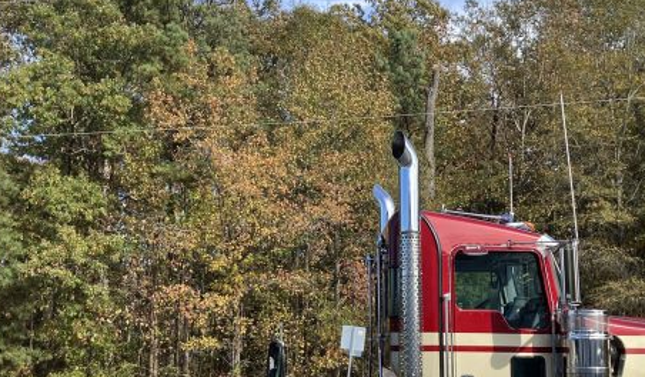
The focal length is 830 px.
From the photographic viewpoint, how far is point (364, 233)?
24540 millimetres

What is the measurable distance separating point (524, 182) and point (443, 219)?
22780mm

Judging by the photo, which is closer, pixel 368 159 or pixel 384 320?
pixel 384 320

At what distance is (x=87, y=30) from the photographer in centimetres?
2707

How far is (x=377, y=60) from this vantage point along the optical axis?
103 ft

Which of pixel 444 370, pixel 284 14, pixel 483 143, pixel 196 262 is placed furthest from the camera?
pixel 284 14

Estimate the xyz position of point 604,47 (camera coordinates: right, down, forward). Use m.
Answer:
(9.90, -4.92, 29.58)

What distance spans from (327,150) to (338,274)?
370cm

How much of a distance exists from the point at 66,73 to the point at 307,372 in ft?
39.1

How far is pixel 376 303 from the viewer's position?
7.12 m

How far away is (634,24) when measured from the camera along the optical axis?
28.9 m

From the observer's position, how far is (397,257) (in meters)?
6.72

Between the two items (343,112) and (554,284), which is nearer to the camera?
(554,284)

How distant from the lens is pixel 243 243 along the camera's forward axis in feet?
76.7

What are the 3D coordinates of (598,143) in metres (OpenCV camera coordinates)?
(8.80, -1.42, 26.67)

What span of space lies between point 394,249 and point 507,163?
77.5ft

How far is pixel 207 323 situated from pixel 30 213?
7095mm

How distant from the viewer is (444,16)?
3588 centimetres

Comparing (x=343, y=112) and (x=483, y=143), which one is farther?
(x=483, y=143)

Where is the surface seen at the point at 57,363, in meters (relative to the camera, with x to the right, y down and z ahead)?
(-8.49, 5.61, 26.50)

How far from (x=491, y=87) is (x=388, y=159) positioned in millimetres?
8197

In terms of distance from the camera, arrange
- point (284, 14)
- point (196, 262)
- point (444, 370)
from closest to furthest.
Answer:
point (444, 370), point (196, 262), point (284, 14)

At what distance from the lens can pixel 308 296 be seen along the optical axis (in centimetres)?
2376
